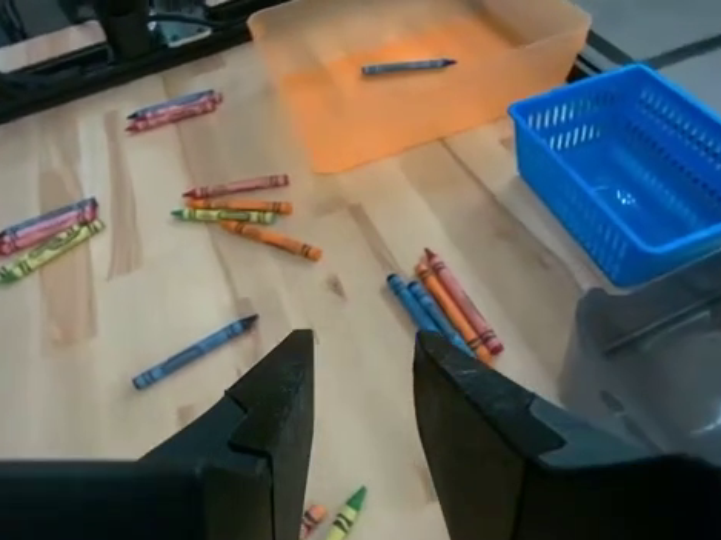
1. Gripper frame: the orange bin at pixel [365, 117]'s up/down offset from the tool axis?
up 1.3in
2. The blue crayon at pixel [239, 328] - right of the hand or not?
no
3. Is the red crayon at pixel [440, 268] inside 4in of the manipulator's finger tips?
no
